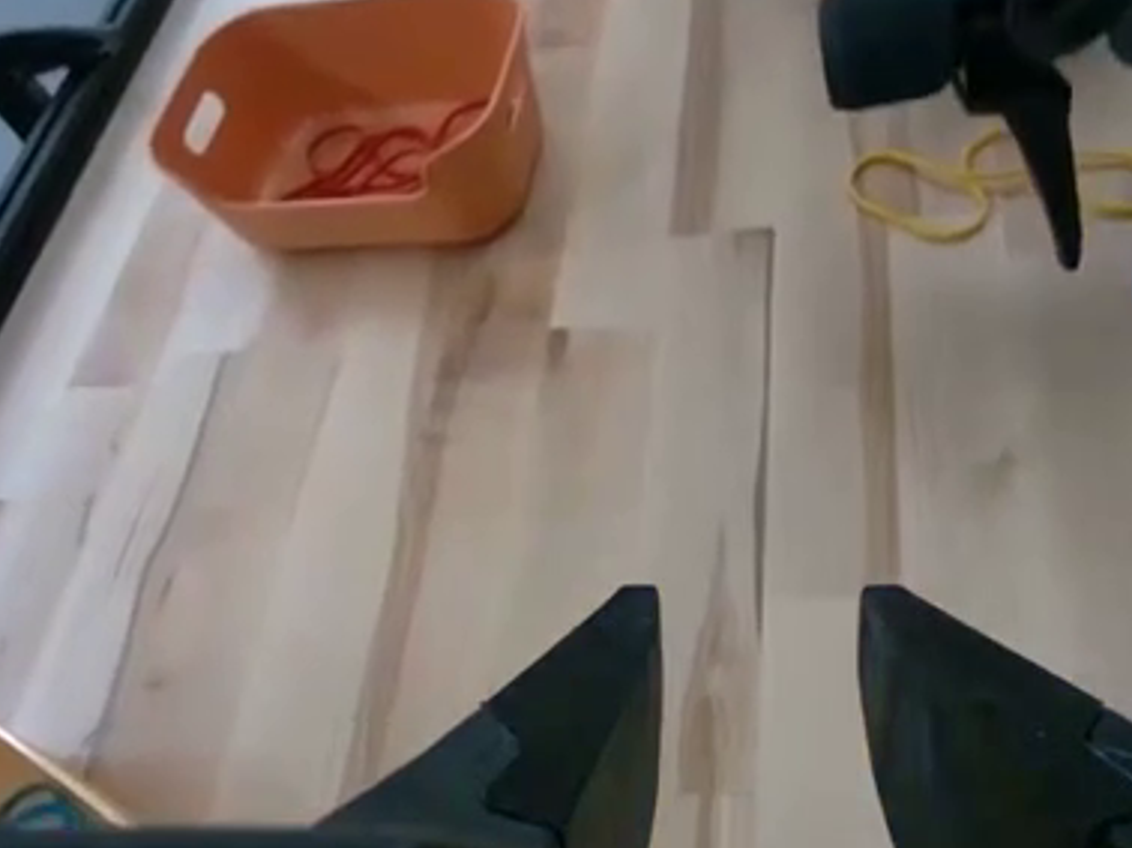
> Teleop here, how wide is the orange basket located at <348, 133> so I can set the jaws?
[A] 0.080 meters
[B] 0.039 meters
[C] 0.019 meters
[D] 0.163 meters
D
